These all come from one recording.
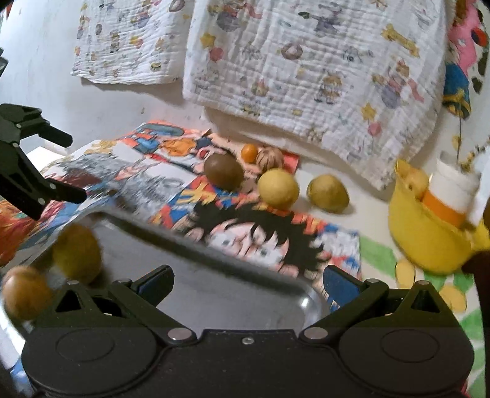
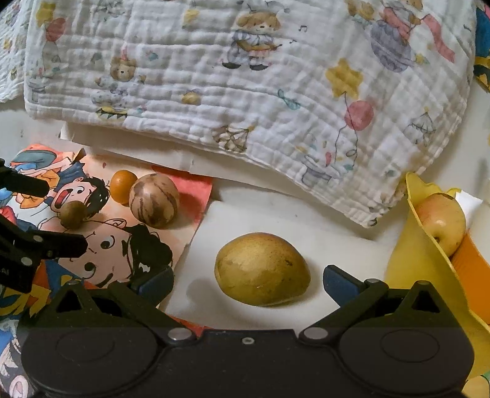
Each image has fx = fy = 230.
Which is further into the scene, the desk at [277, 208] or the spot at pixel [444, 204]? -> the desk at [277, 208]
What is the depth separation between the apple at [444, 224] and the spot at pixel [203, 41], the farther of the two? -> approx. 0.028 metres
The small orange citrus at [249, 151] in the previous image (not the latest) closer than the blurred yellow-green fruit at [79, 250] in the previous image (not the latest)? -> nope
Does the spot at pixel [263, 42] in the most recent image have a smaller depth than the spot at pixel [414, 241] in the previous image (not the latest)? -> yep
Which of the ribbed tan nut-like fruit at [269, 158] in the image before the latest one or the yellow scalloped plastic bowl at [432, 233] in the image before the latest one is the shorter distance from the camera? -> the yellow scalloped plastic bowl
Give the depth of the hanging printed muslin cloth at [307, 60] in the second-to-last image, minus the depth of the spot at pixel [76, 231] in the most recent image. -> 0.148 metres
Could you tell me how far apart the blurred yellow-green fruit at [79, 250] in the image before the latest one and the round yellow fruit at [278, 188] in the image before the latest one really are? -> approx. 0.250 metres
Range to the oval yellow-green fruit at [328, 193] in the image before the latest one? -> approx. 0.327 metres
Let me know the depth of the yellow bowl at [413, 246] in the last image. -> approx. 0.132 metres
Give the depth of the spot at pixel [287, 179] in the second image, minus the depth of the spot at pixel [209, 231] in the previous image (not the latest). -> -0.052 metres
